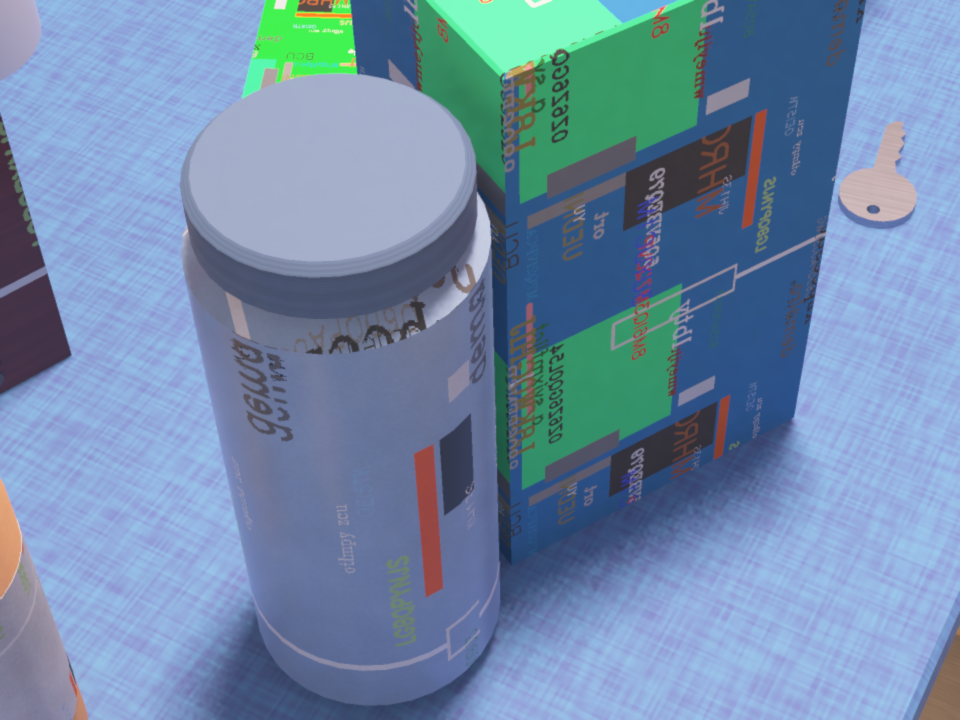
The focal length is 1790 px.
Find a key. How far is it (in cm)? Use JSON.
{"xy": [880, 187], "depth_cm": 54.3}
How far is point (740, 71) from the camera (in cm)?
37.5
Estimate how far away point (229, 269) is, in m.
0.33
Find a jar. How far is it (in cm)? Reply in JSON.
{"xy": [351, 377], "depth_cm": 33.6}
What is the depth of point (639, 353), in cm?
42.5
